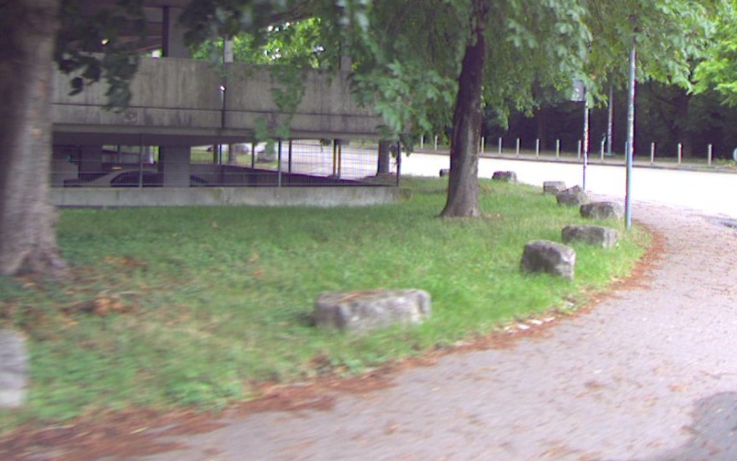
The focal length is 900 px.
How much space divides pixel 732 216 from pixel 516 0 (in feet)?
27.8

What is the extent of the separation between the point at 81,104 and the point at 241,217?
5.17m

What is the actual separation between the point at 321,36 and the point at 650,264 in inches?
171

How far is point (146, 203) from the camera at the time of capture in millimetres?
13496

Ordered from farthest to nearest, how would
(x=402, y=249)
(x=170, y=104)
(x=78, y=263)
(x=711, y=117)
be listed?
(x=711, y=117) → (x=170, y=104) → (x=402, y=249) → (x=78, y=263)

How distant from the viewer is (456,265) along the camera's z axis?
8.49 m

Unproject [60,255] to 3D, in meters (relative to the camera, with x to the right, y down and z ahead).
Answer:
(-2.76, 0.21, 8.03)

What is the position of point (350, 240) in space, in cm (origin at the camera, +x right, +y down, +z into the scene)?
(-21, 9, 990)

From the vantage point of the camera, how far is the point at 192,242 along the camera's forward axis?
905cm

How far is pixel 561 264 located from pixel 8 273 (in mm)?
4584

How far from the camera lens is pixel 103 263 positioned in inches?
288

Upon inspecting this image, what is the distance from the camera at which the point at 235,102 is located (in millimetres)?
16520

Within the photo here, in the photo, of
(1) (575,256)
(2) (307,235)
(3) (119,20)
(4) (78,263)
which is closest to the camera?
(4) (78,263)

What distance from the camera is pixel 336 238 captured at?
401 inches

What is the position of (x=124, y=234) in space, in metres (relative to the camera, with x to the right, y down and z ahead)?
(-2.56, 0.03, 9.43)

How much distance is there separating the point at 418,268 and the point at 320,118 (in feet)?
31.4

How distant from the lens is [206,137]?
19.0 meters

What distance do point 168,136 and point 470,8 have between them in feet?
28.7

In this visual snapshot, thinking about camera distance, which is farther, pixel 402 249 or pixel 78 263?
pixel 402 249

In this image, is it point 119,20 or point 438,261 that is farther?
point 438,261

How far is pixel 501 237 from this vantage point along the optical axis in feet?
33.1

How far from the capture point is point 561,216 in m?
13.0

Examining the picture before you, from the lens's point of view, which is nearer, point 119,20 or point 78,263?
point 78,263
